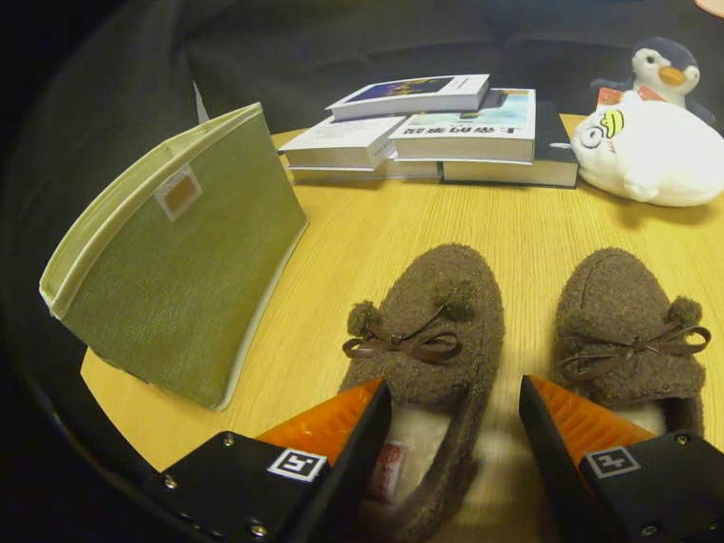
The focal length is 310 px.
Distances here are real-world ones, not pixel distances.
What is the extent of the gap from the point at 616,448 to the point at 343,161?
0.394m

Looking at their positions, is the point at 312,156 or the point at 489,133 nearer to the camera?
the point at 489,133

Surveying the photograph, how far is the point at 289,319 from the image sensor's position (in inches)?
10.59

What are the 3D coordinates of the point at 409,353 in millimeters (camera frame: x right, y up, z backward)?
(24, -51, -161)

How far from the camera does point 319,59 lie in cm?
54.2

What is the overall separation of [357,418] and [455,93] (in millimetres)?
410

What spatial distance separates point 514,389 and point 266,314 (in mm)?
223

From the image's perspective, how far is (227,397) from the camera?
0.225m

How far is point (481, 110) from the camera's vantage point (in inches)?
12.85

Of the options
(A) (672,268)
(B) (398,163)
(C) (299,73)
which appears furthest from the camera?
(C) (299,73)

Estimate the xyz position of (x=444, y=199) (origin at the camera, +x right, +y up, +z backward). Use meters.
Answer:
(0.091, 0.094, -0.332)

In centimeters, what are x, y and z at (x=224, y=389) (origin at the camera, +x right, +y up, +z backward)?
(-12.9, -11.5, -22.9)

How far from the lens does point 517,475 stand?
124 millimetres

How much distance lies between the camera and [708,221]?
0.562 feet

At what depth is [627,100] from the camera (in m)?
0.203

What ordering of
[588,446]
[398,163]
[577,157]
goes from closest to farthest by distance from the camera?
[588,446] < [577,157] < [398,163]

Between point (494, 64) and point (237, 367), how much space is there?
2.251 ft

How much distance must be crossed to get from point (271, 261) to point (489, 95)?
0.402m

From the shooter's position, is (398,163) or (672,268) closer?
(672,268)

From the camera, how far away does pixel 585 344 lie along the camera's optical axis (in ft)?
0.407

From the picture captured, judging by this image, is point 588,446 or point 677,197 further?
point 677,197

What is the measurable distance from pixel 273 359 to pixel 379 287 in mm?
117

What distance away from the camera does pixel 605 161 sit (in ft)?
0.712
